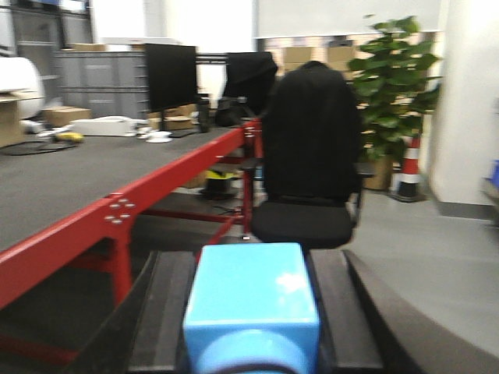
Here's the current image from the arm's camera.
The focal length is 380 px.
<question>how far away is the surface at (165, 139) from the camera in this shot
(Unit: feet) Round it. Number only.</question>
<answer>6</answer>
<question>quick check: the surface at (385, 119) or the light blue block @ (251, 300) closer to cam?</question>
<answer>light blue block @ (251, 300)</answer>
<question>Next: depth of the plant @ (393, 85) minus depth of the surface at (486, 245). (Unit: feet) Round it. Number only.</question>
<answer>2</answer>
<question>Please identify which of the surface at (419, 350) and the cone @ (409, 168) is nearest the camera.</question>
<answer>surface at (419, 350)</answer>
